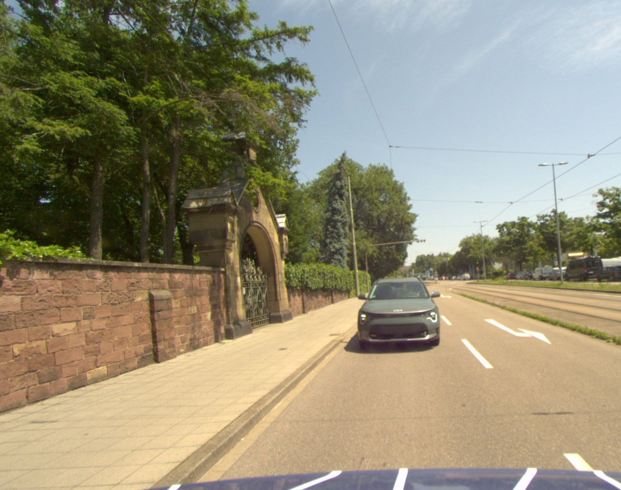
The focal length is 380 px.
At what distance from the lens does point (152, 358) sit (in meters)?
8.01

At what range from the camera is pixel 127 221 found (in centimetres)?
2568

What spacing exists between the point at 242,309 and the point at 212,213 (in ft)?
9.39

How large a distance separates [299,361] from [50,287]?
13.1 ft

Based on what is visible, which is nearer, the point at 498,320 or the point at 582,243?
the point at 498,320

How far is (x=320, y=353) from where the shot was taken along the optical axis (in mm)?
8291

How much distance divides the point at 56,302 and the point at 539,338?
378 inches

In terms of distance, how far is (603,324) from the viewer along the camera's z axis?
9.41 metres

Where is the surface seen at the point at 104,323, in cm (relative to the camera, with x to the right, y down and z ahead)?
(-321, 132, 715)

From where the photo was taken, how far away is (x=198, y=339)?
9.64 metres

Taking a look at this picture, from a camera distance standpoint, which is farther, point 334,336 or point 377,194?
point 377,194

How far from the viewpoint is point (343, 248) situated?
126 feet

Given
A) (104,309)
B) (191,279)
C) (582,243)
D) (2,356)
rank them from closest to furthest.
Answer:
(2,356) < (104,309) < (191,279) < (582,243)

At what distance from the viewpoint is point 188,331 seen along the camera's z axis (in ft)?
30.6

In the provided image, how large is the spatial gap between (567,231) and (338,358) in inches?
2053

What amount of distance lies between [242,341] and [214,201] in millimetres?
3858

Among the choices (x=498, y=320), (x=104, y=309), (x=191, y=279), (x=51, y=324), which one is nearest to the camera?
(x=51, y=324)

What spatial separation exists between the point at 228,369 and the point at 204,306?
2.69 meters

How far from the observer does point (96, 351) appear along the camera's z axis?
22.7 ft

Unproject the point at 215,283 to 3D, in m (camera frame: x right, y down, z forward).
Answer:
(-2.29, 1.03, 10.74)

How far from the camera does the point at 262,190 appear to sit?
9995 mm

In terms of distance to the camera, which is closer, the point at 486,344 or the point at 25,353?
the point at 25,353

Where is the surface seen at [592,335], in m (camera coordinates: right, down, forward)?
(7.01, 2.21, 7.98)
